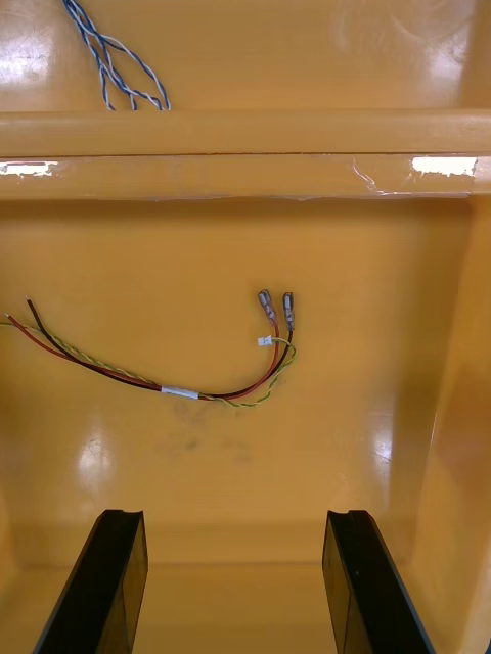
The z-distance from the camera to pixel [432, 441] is 26.6 cm.
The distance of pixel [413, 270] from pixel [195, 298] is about 12.5 cm.
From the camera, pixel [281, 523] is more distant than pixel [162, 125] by 14.4 cm.
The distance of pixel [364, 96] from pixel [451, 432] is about 19.9 cm.
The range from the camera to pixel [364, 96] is 20.1 cm.
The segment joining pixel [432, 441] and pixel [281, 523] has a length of 12.0 cm.
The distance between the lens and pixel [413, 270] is 22.9 cm.
